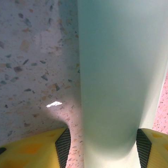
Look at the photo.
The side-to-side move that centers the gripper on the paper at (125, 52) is 1.4 centimetres to the right.
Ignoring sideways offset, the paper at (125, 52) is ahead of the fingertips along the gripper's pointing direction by 1.7 centimetres.
